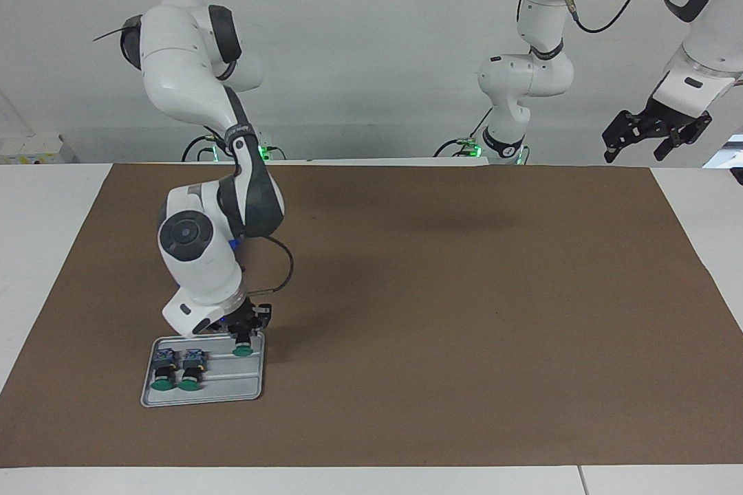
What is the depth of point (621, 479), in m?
0.776
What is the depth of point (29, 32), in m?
1.496
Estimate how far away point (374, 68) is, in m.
1.674
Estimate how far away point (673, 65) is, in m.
0.578
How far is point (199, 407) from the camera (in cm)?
83.8
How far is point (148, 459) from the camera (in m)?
0.781
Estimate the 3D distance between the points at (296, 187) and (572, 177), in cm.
79.7
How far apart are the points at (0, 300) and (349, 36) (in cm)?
132.5
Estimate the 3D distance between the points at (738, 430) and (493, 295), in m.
0.527
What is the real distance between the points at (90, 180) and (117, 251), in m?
0.285
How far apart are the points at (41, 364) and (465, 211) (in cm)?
103.8
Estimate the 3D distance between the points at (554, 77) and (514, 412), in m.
0.840
